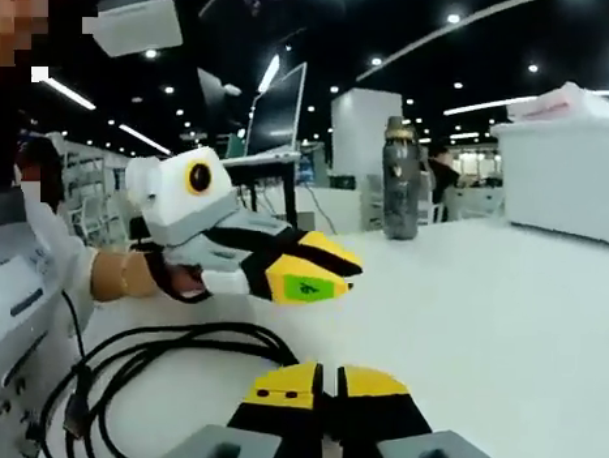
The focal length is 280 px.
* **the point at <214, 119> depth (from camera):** 1.5 meters
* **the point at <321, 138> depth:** 5.9 meters
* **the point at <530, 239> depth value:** 0.4 meters
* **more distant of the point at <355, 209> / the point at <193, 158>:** the point at <355, 209>
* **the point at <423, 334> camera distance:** 0.2 meters
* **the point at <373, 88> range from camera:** 4.9 meters
